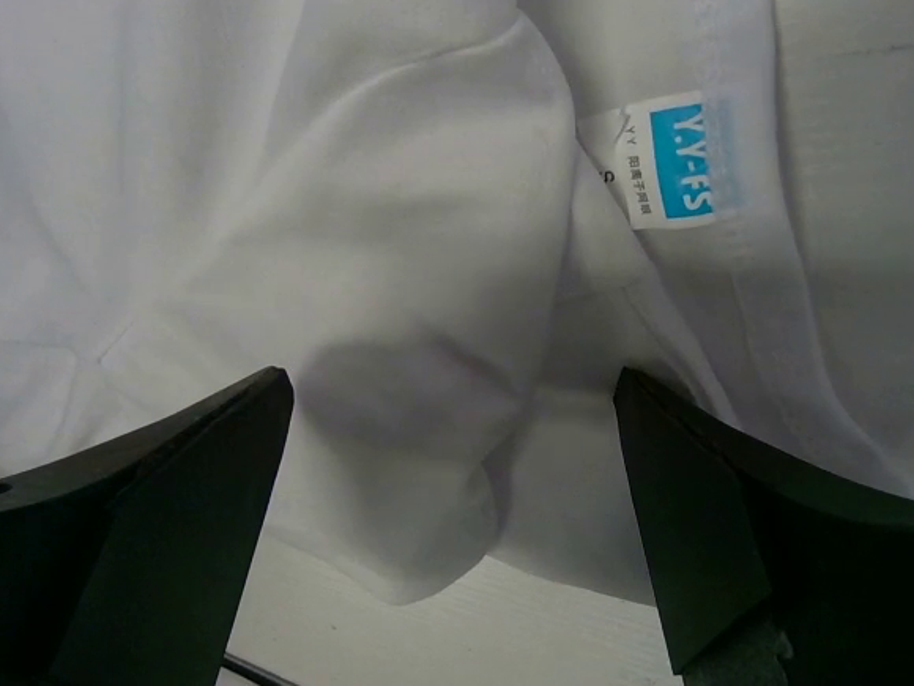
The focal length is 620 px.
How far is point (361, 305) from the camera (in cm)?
15.5
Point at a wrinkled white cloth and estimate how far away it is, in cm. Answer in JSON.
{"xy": [287, 149], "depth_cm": 15.4}
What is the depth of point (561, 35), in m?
0.119
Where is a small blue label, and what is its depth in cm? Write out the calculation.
Pixel: (676, 126)
Edge pixels: (675, 108), (689, 217)
Apparent span = √((689 - 675)² + (217 - 108)²) = 110 px
Real span ≈ 2.1 cm
Distance = focal length · real span / apparent span = 620 · 2.1 / 110 = 11.8 cm
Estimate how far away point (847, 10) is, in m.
0.098
